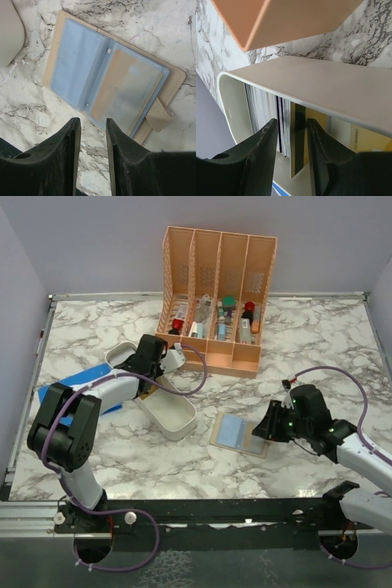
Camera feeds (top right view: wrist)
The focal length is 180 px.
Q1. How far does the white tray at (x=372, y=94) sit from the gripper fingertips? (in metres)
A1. ~0.070 metres

